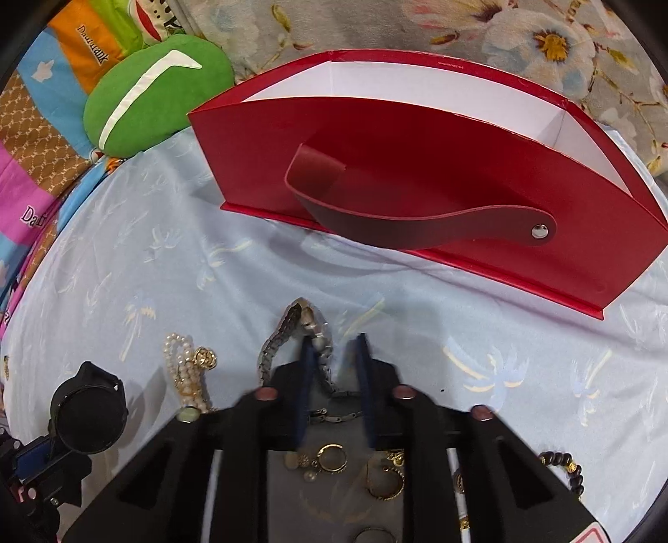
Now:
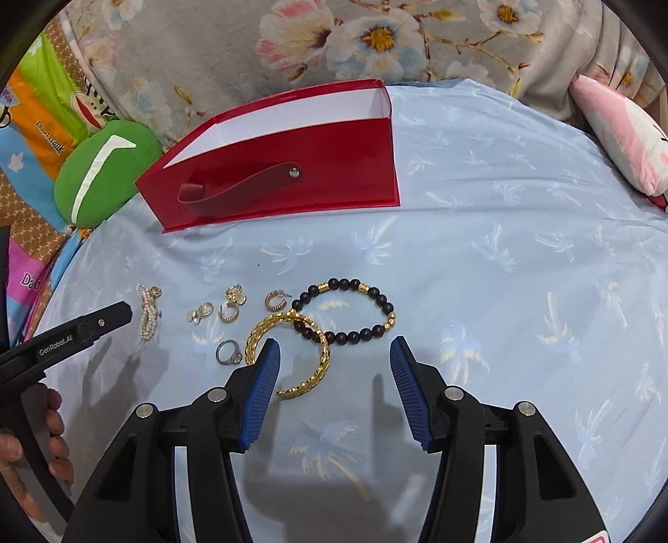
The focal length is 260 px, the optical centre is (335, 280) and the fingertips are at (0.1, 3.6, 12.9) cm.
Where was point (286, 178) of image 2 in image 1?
[520, 231]
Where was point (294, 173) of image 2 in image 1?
[539, 233]
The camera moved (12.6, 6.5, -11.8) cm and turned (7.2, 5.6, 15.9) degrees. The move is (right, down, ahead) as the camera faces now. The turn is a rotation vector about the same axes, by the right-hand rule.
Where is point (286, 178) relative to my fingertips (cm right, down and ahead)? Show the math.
Same point in image 1: (520, 231)
Lens distortion: too large to triangulate
Depth by eye ~ 23.8 cm
Right of the camera ~ -4.9 cm
Down from the camera ~ -10.0 cm
From the fingertips = (right, down, depth) - fingertips = (-4.9, -10.0, 23.8) - (0.1, 3.6, 12.9) = (-5.0, -13.6, 10.9) cm
Between the fingers? no
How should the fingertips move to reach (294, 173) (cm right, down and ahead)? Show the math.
Same point in image 1: (539, 233)
Lens distortion: too large to triangulate
Depth by eye ~ 23.3 cm
Right of the camera ~ -4.0 cm
Down from the camera ~ -10.3 cm
From the fingertips = (right, down, depth) - fingertips = (-4.0, -10.3, 23.3) - (0.1, 3.6, 12.9) = (-4.1, -13.9, 10.4) cm
Between the fingers? no
